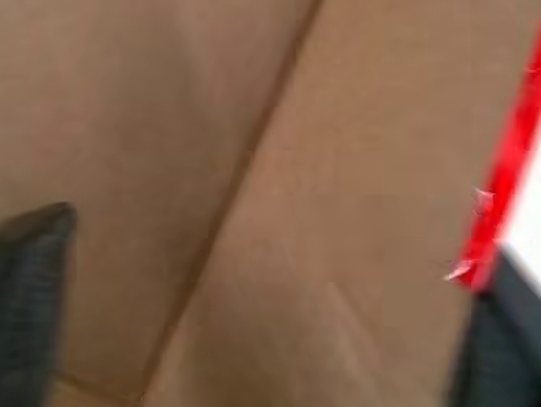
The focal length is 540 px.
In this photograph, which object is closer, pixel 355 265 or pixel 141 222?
pixel 355 265

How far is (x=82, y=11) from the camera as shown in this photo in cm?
12.3

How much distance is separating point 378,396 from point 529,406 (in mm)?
18

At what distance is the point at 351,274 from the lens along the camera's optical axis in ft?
0.252

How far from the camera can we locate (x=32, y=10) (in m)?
0.119

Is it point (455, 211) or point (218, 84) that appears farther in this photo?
point (218, 84)

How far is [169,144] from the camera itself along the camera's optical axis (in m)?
0.131

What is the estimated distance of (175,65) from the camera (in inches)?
5.18

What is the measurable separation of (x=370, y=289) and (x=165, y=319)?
0.208ft

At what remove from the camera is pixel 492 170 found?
68mm

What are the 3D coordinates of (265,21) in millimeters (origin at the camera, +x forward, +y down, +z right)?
(138, -47, -2)

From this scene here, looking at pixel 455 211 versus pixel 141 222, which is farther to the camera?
pixel 141 222

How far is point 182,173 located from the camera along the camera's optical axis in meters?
0.130

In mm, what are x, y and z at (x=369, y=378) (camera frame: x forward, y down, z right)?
(72, 22, 12)

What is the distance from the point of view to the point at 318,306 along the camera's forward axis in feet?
0.263

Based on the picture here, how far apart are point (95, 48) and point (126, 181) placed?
0.109ft

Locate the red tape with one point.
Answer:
(532, 104)

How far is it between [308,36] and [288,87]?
14mm
